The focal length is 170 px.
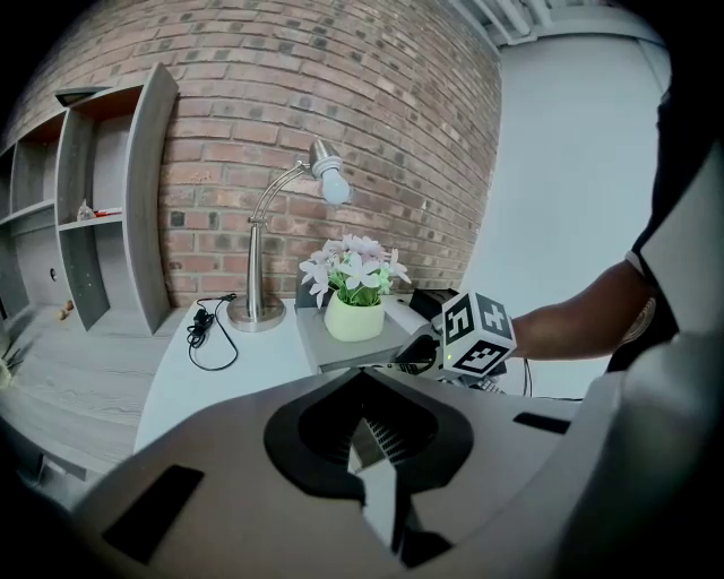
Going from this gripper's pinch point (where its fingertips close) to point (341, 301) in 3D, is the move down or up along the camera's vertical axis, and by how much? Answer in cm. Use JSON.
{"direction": "up", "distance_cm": 2.4}

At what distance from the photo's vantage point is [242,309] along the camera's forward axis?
384 mm

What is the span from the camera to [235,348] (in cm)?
29.7

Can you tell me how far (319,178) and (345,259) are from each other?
0.551ft

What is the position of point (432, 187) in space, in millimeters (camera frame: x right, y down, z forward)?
(303, -406, 612)

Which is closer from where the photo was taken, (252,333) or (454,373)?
(454,373)

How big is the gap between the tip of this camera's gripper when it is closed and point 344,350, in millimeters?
217

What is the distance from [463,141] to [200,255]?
1103mm

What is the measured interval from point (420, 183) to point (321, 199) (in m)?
0.390

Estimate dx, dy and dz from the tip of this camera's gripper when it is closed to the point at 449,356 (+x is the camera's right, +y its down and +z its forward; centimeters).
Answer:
(9.7, 2.9, 6.7)

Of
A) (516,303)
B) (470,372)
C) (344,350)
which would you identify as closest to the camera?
(470,372)

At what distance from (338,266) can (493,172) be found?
46.12 inches

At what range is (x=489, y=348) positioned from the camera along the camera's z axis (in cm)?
15.2

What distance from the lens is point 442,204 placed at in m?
0.673

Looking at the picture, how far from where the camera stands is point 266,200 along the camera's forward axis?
1.289 feet

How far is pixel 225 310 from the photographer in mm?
394

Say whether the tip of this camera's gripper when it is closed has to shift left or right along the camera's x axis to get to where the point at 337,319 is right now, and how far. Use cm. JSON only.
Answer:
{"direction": "left", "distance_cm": 4.9}

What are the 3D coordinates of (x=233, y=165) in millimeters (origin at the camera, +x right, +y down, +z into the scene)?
(-312, -301, 316)

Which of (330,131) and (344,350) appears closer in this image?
(344,350)

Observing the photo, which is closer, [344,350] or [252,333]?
[344,350]

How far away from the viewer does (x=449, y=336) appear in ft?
0.629

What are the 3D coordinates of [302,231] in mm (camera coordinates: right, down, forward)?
(-164, -160, 473)

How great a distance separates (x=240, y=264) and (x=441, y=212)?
800mm

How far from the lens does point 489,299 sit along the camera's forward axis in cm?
18.2

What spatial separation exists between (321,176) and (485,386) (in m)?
0.557

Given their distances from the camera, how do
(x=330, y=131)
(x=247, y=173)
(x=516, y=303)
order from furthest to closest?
(x=516, y=303) → (x=330, y=131) → (x=247, y=173)

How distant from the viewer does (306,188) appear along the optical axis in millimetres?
426
